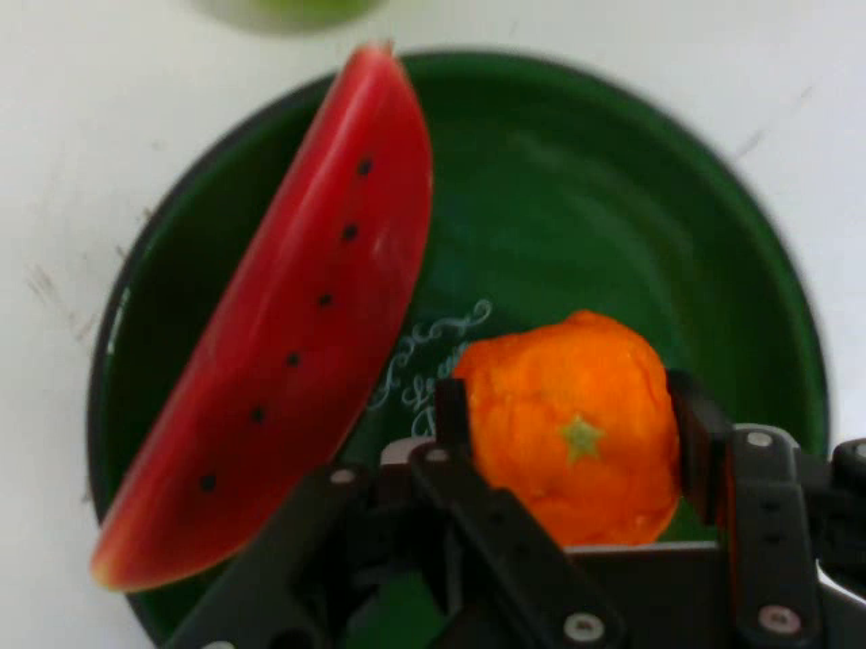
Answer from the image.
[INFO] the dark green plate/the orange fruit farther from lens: dark green plate
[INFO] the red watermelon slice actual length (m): 0.140
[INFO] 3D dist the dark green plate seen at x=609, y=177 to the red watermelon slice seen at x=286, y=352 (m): 0.115
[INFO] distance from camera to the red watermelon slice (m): 0.212
